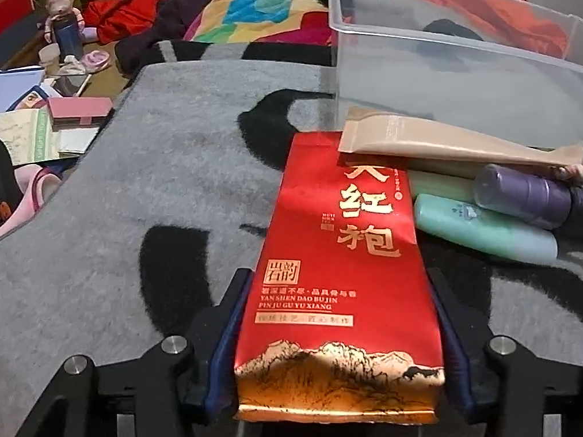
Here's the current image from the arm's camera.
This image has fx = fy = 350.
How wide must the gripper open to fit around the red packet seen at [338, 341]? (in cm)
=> Roughly 5.3 centimeters.
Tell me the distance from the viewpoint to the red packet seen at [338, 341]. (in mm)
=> Depth: 83 millimeters.
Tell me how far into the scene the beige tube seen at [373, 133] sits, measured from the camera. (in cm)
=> 15.6 centimeters or so.
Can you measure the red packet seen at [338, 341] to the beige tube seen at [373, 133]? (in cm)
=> About 9.7 centimeters apart.
